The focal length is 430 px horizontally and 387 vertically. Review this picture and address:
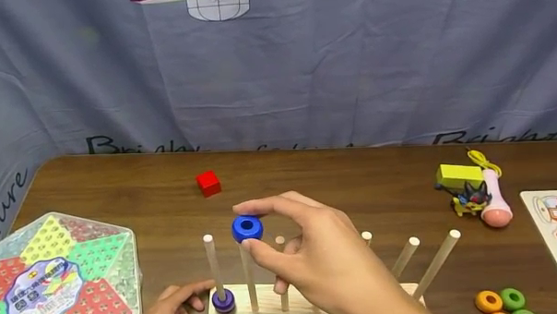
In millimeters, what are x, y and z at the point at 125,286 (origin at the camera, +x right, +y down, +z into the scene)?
(-214, 200, 591)

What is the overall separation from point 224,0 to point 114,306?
0.466m

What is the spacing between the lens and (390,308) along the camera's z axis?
12.45 inches

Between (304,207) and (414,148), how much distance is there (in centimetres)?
48.0

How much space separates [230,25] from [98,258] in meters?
0.411

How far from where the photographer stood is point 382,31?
58.0 centimetres

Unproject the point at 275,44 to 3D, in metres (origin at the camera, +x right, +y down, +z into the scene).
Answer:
(-0.005, -0.168, 0.583)

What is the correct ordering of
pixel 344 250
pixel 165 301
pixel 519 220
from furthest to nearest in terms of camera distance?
pixel 519 220, pixel 165 301, pixel 344 250

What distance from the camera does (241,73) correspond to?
616 mm

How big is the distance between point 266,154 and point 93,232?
0.325m

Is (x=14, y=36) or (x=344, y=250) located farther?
(x=14, y=36)

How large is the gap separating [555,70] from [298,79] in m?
0.384

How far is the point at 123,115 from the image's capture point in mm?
698

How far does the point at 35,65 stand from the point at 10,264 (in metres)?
0.326

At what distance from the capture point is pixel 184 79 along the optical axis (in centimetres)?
61.3

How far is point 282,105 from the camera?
677mm

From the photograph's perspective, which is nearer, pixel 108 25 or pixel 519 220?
pixel 108 25

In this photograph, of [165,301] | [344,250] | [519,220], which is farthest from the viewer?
[519,220]

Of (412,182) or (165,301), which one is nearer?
(165,301)

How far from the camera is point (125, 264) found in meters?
0.613

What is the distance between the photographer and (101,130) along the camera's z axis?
72.8cm

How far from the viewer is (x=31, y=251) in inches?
24.49

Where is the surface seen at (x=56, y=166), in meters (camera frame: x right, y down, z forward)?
(-0.404, 0.018, 0.754)
